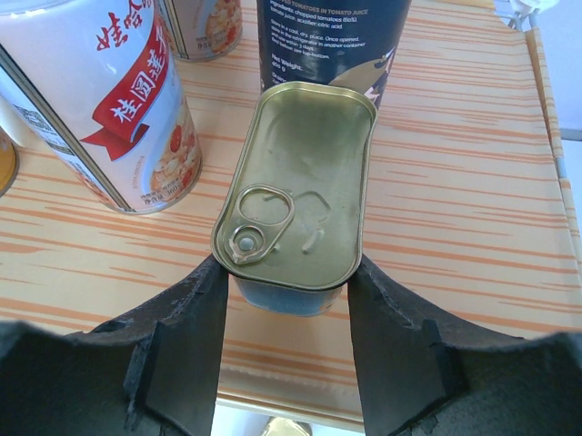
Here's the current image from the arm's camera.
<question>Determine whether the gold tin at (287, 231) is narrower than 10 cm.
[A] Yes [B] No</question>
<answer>[A] Yes</answer>
